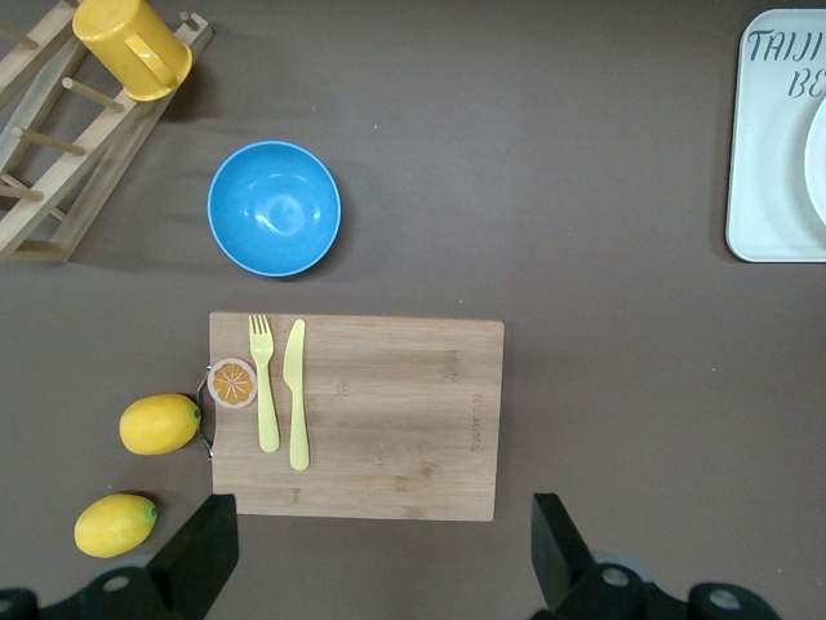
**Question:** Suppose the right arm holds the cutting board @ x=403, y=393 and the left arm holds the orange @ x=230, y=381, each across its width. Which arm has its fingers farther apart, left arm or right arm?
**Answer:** right arm

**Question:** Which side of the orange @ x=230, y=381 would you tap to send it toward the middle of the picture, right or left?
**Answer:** left

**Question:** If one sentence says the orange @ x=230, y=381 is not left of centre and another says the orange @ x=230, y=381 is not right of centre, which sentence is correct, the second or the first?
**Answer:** the second

